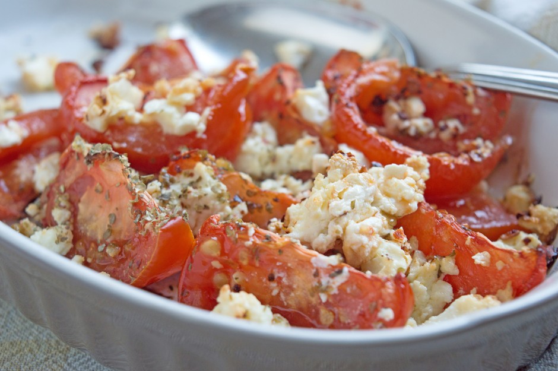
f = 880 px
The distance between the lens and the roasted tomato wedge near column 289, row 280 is 21.6 cm.
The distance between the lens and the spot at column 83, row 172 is 24.8 cm.
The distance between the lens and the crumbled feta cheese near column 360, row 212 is 22.8 cm.
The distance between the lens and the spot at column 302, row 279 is 21.5 cm.
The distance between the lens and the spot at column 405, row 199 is 23.4 cm.
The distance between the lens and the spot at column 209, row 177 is 25.2 cm.
